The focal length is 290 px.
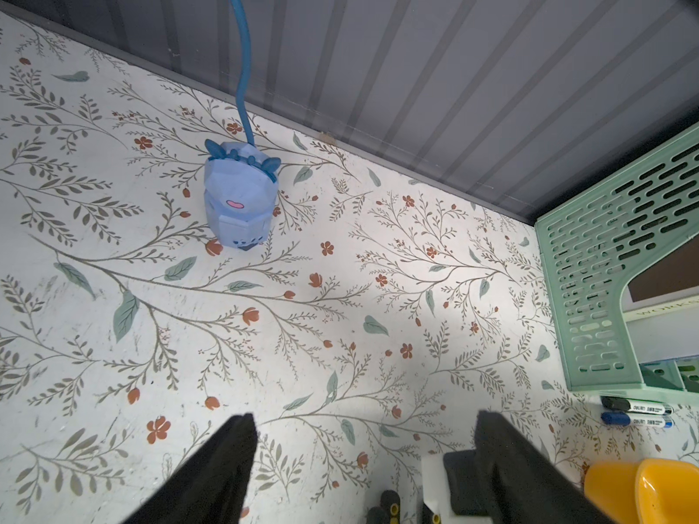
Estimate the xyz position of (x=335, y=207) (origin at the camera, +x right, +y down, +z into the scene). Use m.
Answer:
(-0.016, -0.062, 0.358)

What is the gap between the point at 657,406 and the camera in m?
0.410

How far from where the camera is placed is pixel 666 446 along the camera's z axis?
408 mm

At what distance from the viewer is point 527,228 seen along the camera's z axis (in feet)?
1.555

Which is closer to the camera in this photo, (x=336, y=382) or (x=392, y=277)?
(x=336, y=382)

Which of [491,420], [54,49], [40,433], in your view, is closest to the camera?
[491,420]

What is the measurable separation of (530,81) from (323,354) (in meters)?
0.359

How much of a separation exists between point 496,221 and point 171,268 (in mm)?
439

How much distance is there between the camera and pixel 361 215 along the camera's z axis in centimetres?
36.8

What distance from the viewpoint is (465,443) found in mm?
308

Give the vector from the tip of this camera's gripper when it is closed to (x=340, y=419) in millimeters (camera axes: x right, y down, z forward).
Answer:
(-12, 87, 179)

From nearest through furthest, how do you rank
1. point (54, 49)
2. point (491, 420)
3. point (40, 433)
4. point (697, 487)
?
1. point (491, 420)
2. point (40, 433)
3. point (54, 49)
4. point (697, 487)

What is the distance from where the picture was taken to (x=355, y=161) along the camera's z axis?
395mm

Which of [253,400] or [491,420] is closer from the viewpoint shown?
[491,420]

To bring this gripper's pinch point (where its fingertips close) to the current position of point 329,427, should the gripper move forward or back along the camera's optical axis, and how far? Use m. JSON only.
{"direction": "forward", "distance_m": 0.174}

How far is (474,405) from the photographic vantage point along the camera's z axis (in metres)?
0.328

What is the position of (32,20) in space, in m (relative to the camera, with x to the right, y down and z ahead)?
(-0.324, -0.232, 0.314)

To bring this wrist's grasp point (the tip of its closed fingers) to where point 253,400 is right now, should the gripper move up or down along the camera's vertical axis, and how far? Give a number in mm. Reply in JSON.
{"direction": "down", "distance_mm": 61}

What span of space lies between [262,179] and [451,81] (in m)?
0.252

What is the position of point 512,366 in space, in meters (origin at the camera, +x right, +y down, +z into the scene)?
(0.208, 0.124, 0.366)

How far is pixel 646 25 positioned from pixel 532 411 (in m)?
0.394

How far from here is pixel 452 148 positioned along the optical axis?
41.5cm

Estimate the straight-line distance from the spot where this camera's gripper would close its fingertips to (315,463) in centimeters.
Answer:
19.8

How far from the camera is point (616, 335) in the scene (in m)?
0.344

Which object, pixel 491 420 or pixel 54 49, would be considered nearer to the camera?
pixel 491 420

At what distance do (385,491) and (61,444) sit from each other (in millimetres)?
248

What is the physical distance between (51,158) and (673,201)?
0.628 m
